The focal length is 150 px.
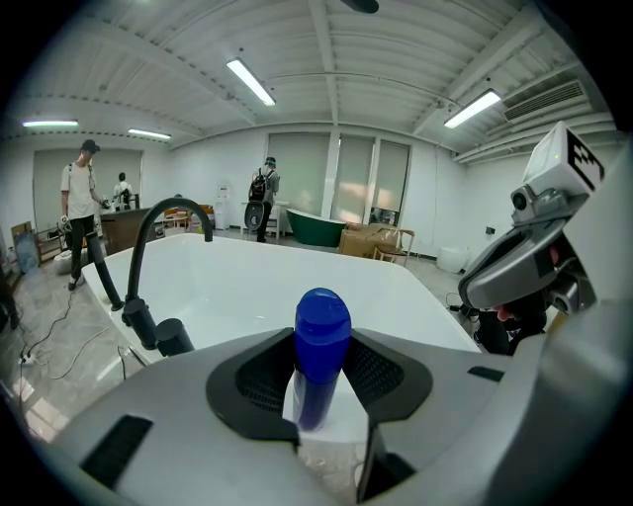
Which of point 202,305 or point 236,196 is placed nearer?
point 202,305

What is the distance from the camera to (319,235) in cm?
297.6

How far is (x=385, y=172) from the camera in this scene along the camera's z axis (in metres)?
2.982

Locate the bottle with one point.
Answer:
(321, 347)

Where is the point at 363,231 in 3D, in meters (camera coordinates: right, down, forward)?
(0.769, -0.378, 2.442)

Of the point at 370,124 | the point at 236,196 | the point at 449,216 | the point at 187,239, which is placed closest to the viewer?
the point at 187,239

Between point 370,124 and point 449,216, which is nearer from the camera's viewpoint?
point 370,124

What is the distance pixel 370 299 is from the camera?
79.0 centimetres

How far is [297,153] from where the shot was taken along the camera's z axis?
3118 millimetres

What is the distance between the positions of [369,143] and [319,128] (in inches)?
46.25

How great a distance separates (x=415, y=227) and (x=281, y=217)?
316.5 cm

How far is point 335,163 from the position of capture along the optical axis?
118.70 inches

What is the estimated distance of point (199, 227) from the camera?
308.6cm

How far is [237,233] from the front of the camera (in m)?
3.338

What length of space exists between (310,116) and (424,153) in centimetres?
268.4

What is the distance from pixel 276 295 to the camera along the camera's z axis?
2.728 ft

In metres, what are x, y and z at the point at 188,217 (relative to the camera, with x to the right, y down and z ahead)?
(-3.188, -0.894, 2.948)

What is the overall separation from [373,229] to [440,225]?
7.185 feet
